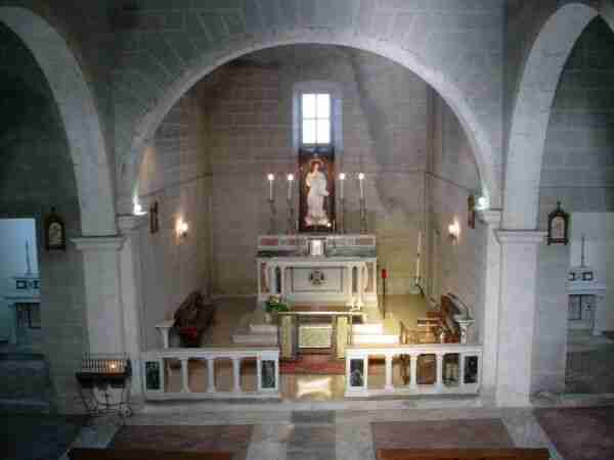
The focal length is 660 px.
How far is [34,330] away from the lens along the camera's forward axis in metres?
11.9

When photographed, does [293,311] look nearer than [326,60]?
Yes

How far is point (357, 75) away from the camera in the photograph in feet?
48.0

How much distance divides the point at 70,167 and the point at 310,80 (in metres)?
7.32

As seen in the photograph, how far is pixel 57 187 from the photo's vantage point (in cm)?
866

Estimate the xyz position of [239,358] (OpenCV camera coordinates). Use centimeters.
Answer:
(-91, 175, 902)

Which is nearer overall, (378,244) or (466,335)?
(466,335)

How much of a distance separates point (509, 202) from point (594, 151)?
4.60 feet

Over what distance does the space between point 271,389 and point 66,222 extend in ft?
11.6

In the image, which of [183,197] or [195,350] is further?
[183,197]

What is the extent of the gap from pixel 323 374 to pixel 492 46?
526 centimetres

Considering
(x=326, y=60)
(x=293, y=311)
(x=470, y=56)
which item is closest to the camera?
(x=470, y=56)

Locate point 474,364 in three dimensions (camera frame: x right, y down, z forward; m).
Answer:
(2.29, 1.84, 9.07)

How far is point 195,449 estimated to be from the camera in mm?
7961

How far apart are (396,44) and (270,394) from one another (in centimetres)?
488

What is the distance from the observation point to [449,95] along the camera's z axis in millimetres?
8172

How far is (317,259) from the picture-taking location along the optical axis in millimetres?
12367

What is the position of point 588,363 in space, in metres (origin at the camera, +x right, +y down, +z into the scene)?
(4.45, 2.11, 10.45)

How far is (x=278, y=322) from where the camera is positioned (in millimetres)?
10867

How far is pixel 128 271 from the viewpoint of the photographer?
8641mm

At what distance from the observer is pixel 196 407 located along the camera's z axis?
352 inches

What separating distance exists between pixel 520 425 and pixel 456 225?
12.2ft

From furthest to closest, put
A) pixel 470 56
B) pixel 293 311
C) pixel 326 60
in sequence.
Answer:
1. pixel 326 60
2. pixel 293 311
3. pixel 470 56
